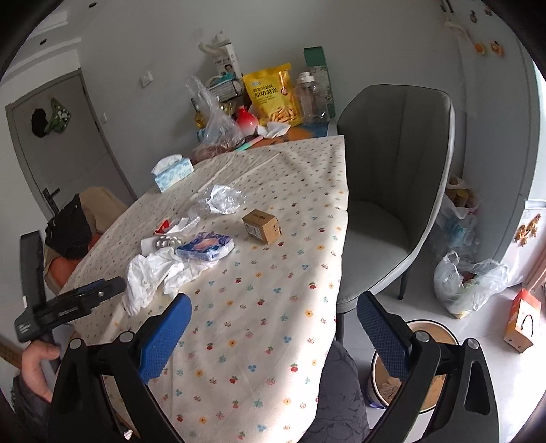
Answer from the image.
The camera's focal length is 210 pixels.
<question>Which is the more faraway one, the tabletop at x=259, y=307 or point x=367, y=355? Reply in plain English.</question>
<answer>It's point x=367, y=355.</answer>
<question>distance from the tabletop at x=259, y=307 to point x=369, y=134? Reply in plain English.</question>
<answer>They're about 70.6 centimetres apart.</answer>
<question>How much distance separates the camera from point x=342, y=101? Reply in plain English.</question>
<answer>82.3 centimetres, roughly.</answer>
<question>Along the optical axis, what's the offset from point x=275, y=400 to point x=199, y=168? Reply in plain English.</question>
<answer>54.1 centimetres behind.</answer>
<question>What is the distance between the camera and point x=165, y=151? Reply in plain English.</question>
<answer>Roughly 132.5 centimetres.</answer>
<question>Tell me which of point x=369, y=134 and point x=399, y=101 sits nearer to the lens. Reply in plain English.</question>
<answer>That's point x=399, y=101.</answer>
